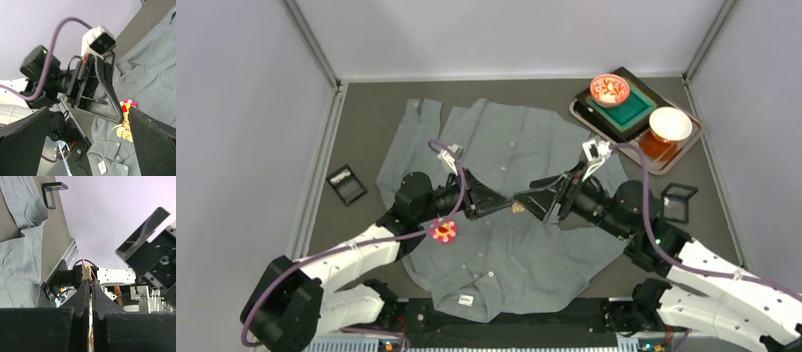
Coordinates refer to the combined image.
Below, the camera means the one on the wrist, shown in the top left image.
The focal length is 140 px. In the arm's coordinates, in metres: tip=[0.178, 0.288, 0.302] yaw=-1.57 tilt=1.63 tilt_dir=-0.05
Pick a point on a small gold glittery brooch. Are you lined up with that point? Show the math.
Small gold glittery brooch: at (125, 129)
Where the gripper would land if lowered straight down: (127, 137)
Gap right in the image ≈ 0.001 m
Gap up in the image ≈ 0.010 m
Image right, in the arm's axes = (cos(yaw), sin(yaw)) = (cos(-1.57), sin(-1.57)) = (0.001, -1.000)
Image up, in the arm's axes = (-sin(yaw), cos(yaw)) = (1.000, 0.001)
Move = gap right · image right + gap up · image up = 0.001 · (0.001, -1.000) + 0.010 · (1.000, 0.001) = (0.010, -0.001) m
New position = tip + move = (0.178, 0.288) + (0.010, -0.001) = (0.188, 0.287) m
Length of the move = √(0.010² + (-0.001)²) = 0.010 m
Lined up (within 0.02 m)? 0.010 < 0.02, so yes
